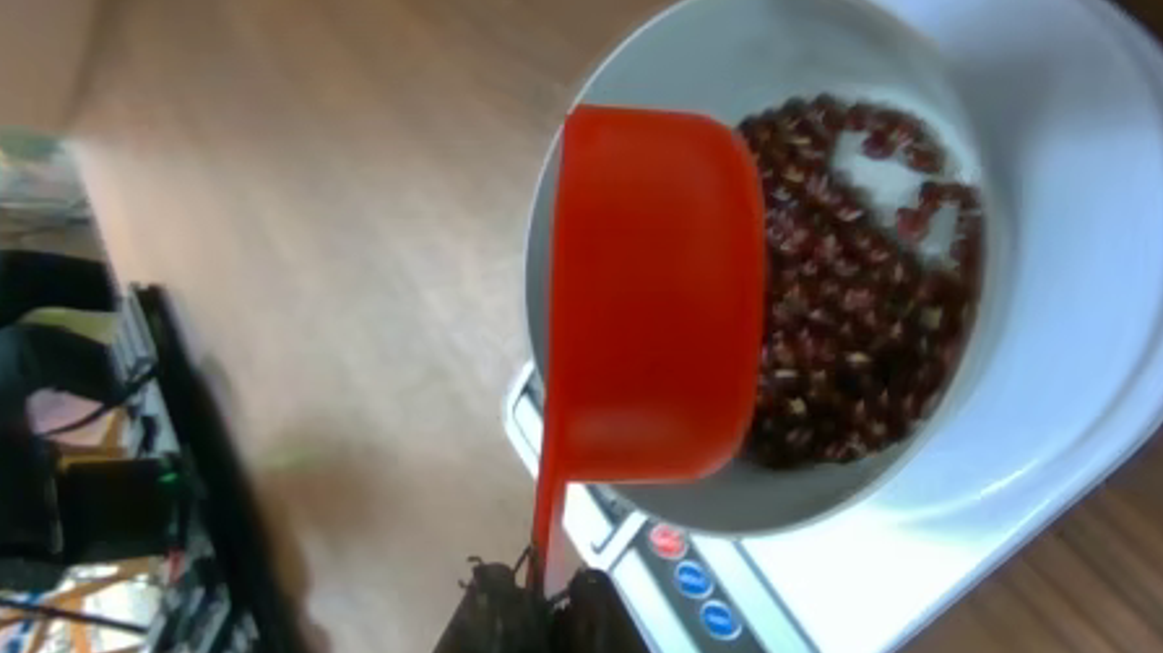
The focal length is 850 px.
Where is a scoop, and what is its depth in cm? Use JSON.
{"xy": [659, 248], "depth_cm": 9.9}
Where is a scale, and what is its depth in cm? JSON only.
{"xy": [776, 615], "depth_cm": 23.7}
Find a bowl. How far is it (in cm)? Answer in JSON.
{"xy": [768, 40], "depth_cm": 20.0}
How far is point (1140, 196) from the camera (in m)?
0.168
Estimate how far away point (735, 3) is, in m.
0.188
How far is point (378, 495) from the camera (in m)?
0.422
